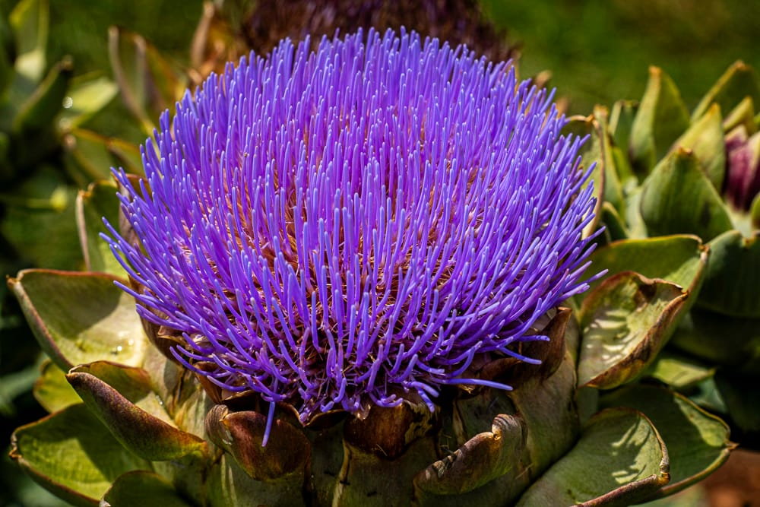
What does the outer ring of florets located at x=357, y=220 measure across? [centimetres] ~10.1 cm
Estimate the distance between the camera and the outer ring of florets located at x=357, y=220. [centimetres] ~26.7 cm
